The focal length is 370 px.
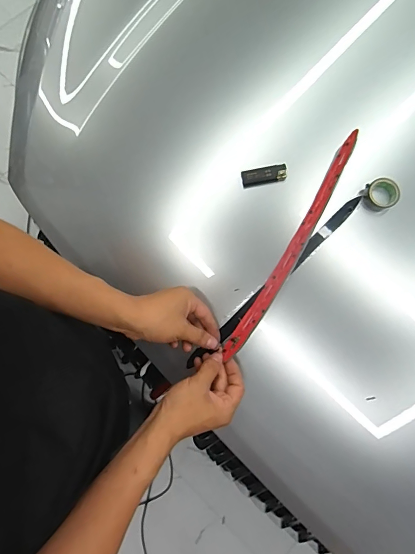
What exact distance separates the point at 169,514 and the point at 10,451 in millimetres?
1306

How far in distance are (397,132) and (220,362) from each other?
191.0 centimetres

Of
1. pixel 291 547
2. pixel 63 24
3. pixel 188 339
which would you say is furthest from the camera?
pixel 291 547

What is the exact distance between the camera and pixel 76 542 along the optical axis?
15.39 inches

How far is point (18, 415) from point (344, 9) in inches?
77.67

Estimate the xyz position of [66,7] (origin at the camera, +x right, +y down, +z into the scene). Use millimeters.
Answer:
(-321, -615, 797)

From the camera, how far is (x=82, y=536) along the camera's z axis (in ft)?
1.296

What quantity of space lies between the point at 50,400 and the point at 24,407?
30 millimetres

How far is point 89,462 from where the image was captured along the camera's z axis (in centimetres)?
40.5

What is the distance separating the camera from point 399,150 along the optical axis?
1918 mm

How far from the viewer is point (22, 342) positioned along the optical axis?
0.340 meters

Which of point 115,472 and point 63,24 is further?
point 63,24

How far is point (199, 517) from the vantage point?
1396mm

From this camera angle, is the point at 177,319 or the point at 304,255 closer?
the point at 177,319

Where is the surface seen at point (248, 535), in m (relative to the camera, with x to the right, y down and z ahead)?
(0.147, 0.935, 1.384)

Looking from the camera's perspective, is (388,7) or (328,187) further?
(388,7)

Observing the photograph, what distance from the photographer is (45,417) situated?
0.341 meters

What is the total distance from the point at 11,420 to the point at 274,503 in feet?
1.896

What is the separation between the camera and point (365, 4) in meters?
1.654

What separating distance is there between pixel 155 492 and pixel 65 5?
1532mm

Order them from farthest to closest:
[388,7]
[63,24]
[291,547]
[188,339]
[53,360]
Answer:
[388,7], [291,547], [63,24], [188,339], [53,360]

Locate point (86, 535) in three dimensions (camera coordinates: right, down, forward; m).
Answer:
(-0.127, 0.271, 0.396)

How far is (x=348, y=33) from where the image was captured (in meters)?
1.698
